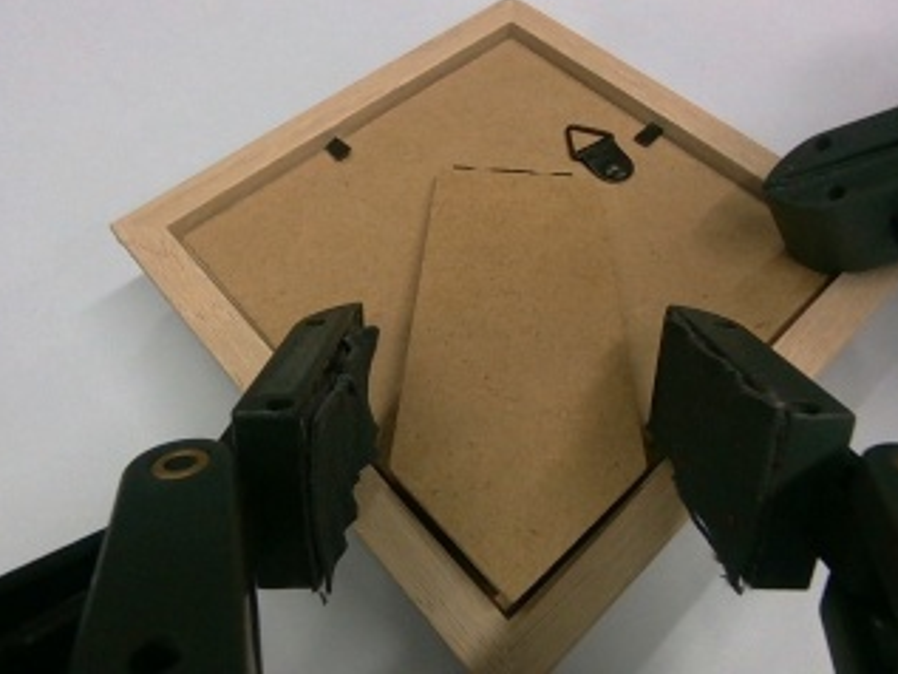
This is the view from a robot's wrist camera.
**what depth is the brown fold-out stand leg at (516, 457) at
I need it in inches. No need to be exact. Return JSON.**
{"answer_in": 4}

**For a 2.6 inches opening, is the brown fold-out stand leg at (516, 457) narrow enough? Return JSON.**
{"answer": true}

